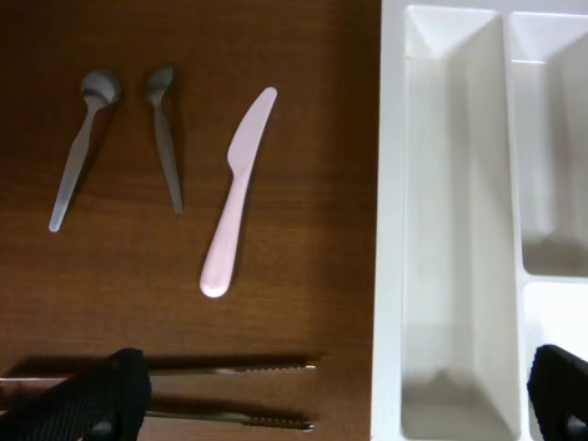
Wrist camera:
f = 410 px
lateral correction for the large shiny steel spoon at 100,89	left
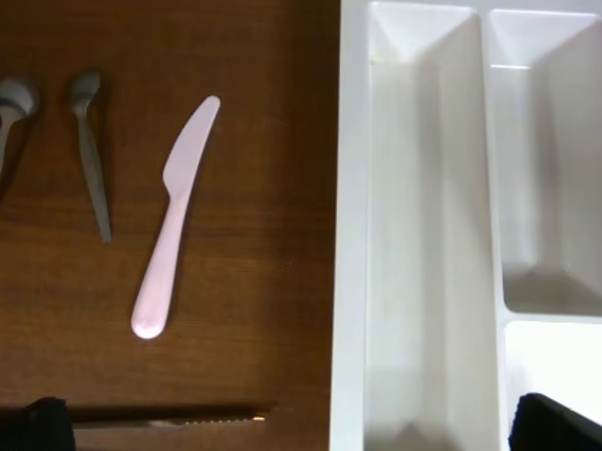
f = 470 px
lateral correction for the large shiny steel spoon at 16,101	left
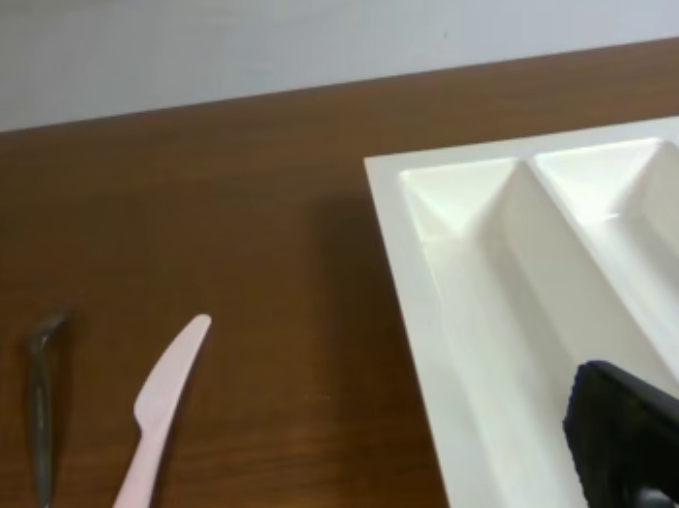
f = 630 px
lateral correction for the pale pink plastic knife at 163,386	left
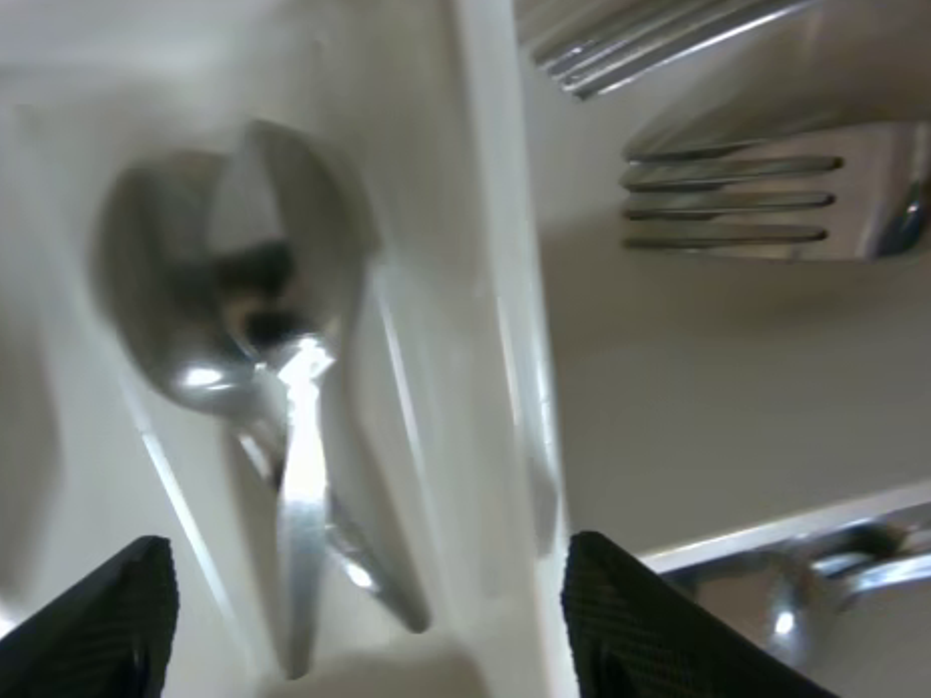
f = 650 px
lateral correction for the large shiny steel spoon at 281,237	left
